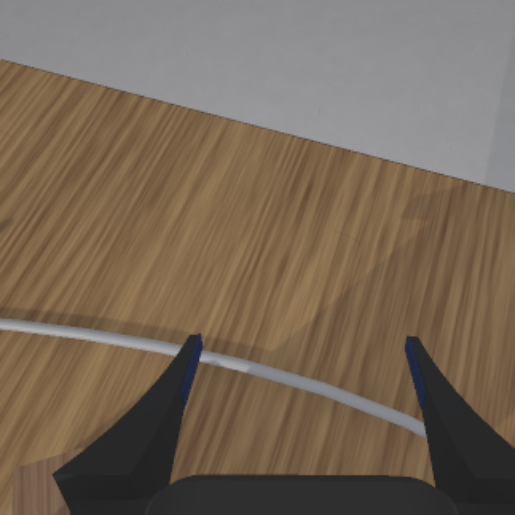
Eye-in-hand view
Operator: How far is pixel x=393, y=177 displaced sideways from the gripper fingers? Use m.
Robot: My estimate is 0.04 m to the right.
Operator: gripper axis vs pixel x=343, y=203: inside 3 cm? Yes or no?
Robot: yes
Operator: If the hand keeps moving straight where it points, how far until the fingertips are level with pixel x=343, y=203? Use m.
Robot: Looks like 0.08 m.
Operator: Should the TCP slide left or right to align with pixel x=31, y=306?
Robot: I'd say left.
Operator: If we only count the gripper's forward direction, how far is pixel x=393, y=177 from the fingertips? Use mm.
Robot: Approx. 89 mm.
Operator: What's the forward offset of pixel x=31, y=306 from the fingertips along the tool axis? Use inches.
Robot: Approx. 2 in.
